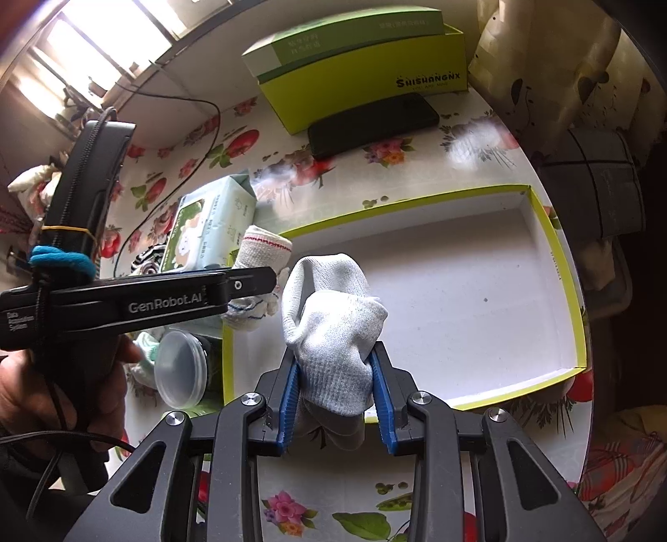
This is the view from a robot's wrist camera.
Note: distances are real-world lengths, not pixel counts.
Operator: Measure the spot at pixel (258, 76) to the spot at pixel (360, 393), straight line.
Robot: 340mm.
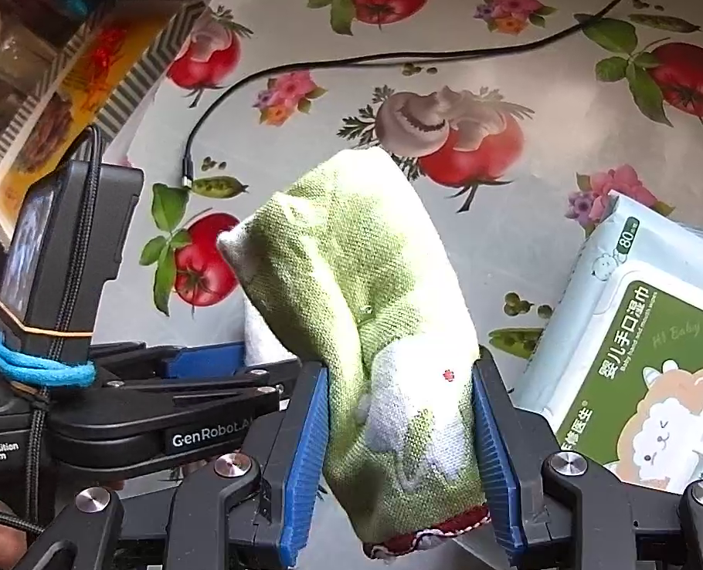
Operator: Measure the spot at pixel (287, 535) to the spot at pixel (665, 526), straight line.
Robot: 64mm.
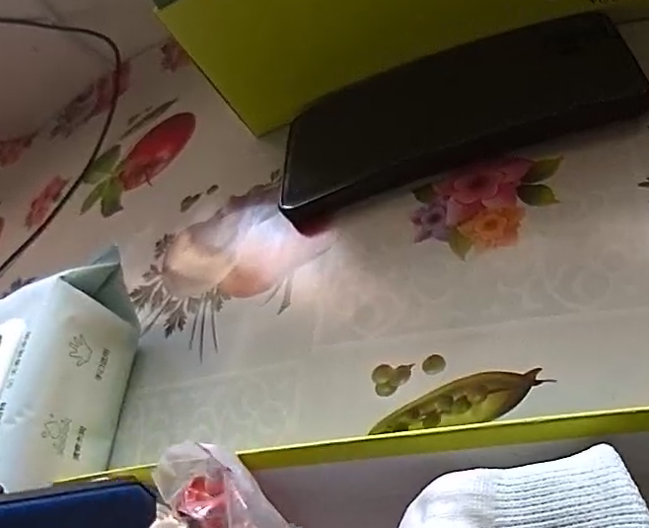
Operator: Measure the spot at pixel (527, 258) to the spot at pixel (277, 193), straight line.
Robot: 136mm.
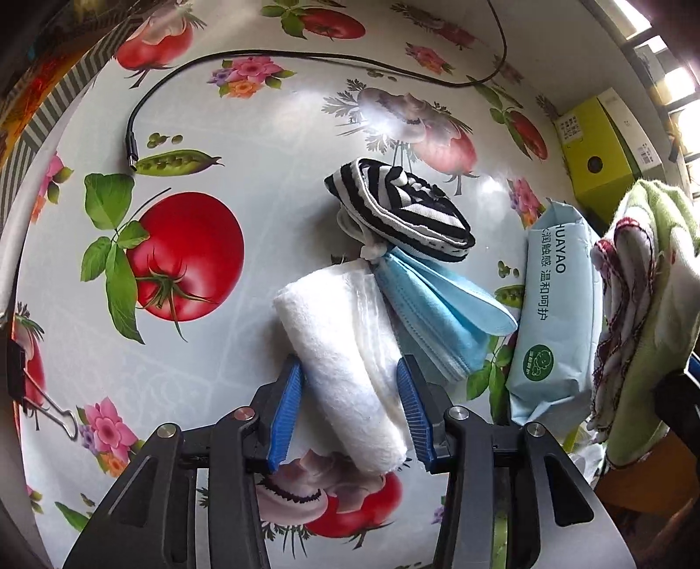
Operator: Measure the spot at pixel (349, 150) to the spot at pixel (201, 370), straight line.
Robot: 149mm.
